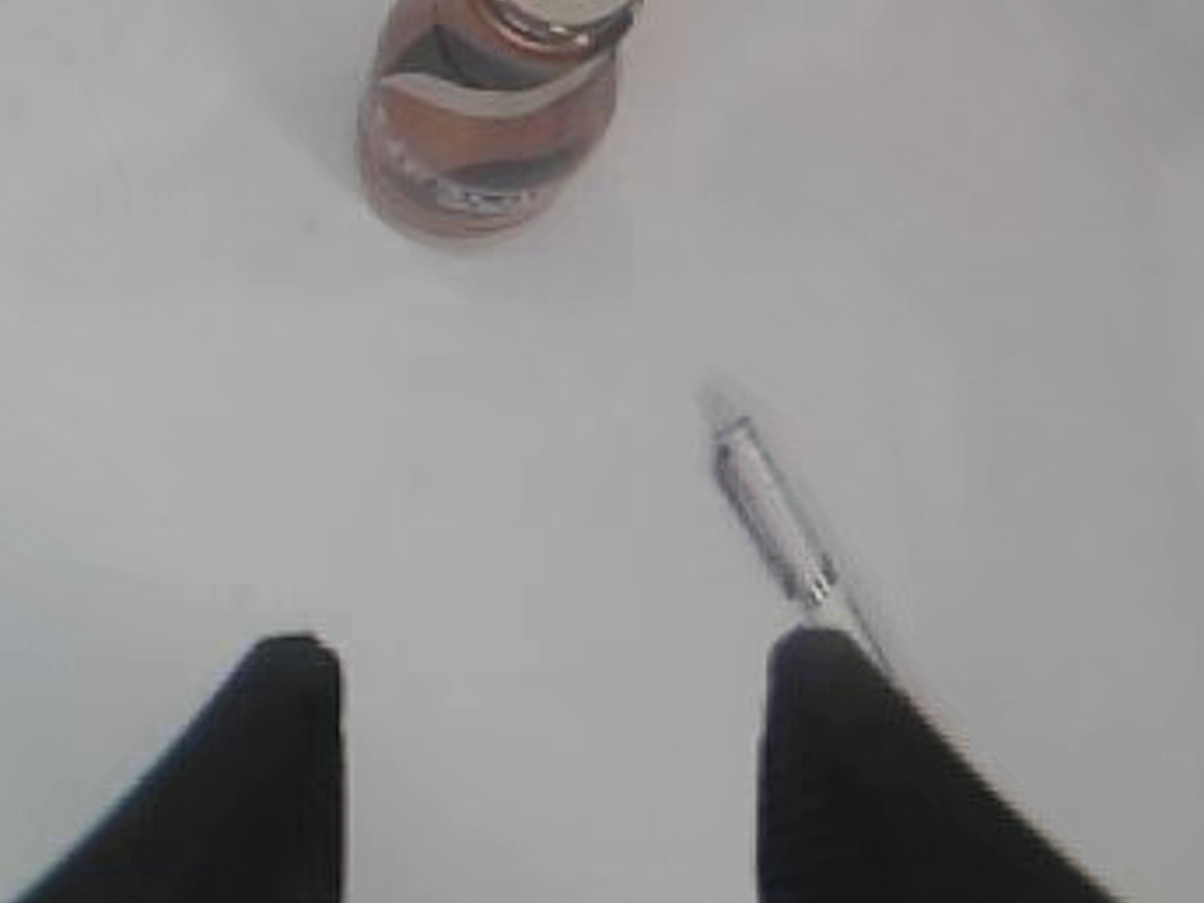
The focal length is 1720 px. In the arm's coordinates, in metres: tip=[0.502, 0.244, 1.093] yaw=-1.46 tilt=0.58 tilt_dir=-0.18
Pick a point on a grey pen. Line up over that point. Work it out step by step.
Grey pen: at (750, 481)
Spot straight below the gripper: (300, 656)
Gap right in the image ≈ 0.118 m
Gap up in the image ≈ 0.047 m
Image right, in the arm's axes = (cos(yaw), sin(yaw)) = (cos(-1.46), sin(-1.46)) = (0.111, -0.994)
Image up, in the arm's axes = (-sin(yaw), cos(yaw)) = (0.994, 0.111)
Move = gap right × image right + gap up × image up = 0.118 × (0.111, -0.994) + 0.047 × (0.994, 0.111) = (0.060, -0.112) m
New position = tip + move = (0.502, 0.244) + (0.060, -0.112) = (0.562, 0.132) m
Length of the move = √(0.060² + (-0.112)²) = 0.127 m
Lined up before the move (within 0.02 m)? 0.127 ≥ 0.02, so no
